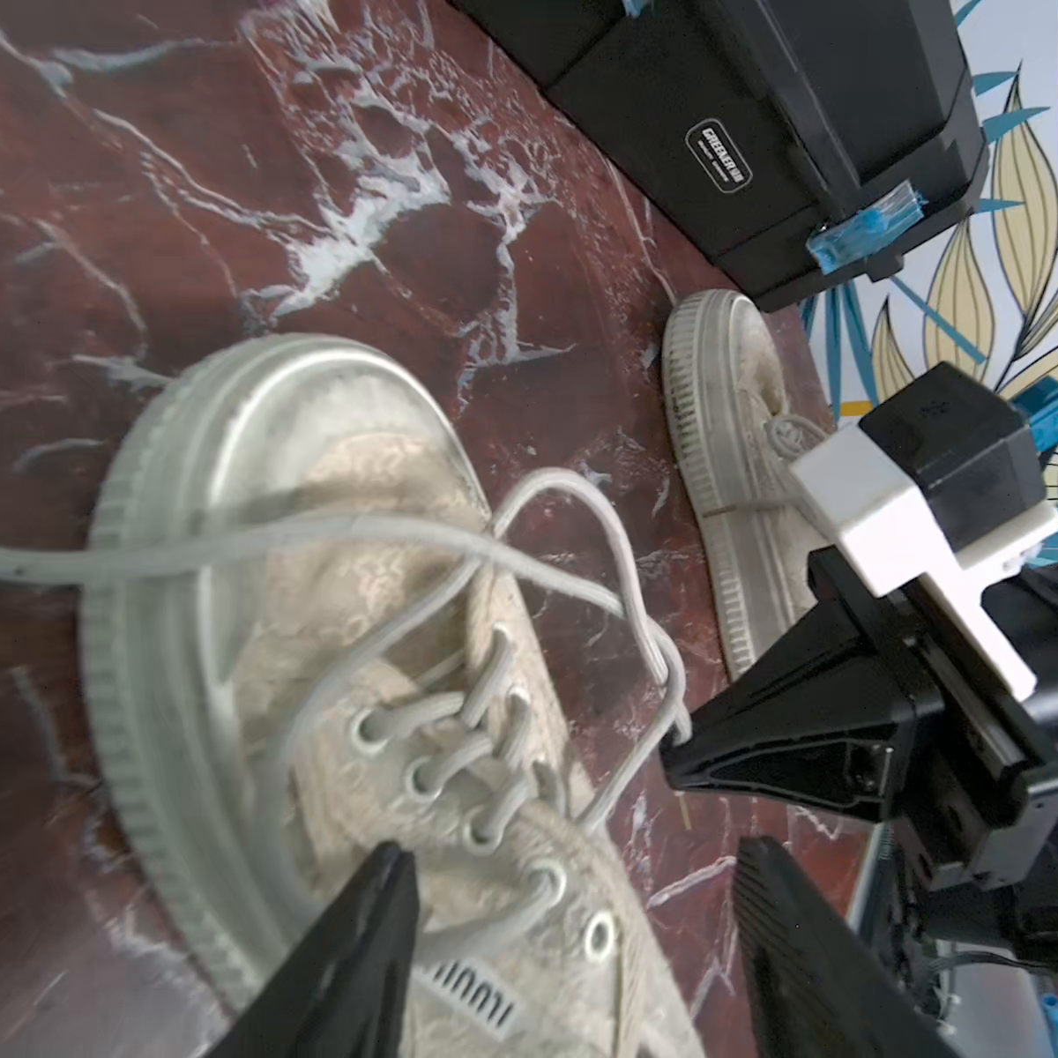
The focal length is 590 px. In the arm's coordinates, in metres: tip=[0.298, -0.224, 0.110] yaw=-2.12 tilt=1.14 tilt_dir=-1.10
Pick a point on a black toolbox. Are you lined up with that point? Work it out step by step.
Black toolbox: pixel (767, 112)
Where the gripper would land if lowered straight down: (425, 852)
Gap right in the image ≈ 0.156 m
Gap up in the image ≈ 0.348 m
Image right, in the arm's axes = (cos(yaw), sin(yaw)) = (cos(-2.12), sin(-2.12)) = (-0.522, -0.853)
Image up, in the arm's axes = (-sin(yaw), cos(yaw)) = (0.853, -0.522)
Move = gap right · image right + gap up · image up = 0.156 · (-0.522, -0.853) + 0.348 · (0.853, -0.522) = (0.215, -0.315) m
Target = tip + move = (0.298, -0.224) + (0.215, -0.315) = (0.513, -0.539) m
Length of the move = √(0.215² + (-0.315)²) = 0.381 m
Lined up (within 0.02 m)? 0.381 ≥ 0.02, so no
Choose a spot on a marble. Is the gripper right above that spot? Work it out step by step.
Marble: pixel (127, 185)
Where the gripper would land if lowered straight down: (425, 852)
Gap right in the image ≈ -0.077 m
Gap up in the image ≈ 0.150 m
Image right, in the arm's axes = (cos(yaw), sin(yaw)) = (cos(-2.12), sin(-2.12)) = (-0.522, -0.853)
Image up, in the arm's axes = (-sin(yaw), cos(yaw)) = (0.853, -0.522)
Move = gap right · image right + gap up · image up = -0.077 · (-0.522, -0.853) + 0.150 · (0.853, -0.522) = (0.168, -0.013) m
Target = tip + move = (0.298, -0.224) + (0.168, -0.013) = (0.466, -0.237) m
Length of the move = √(0.168² + (-0.013)²) = 0.169 m
Lined up (within 0.02 m)? 0.169 ≥ 0.02, so no
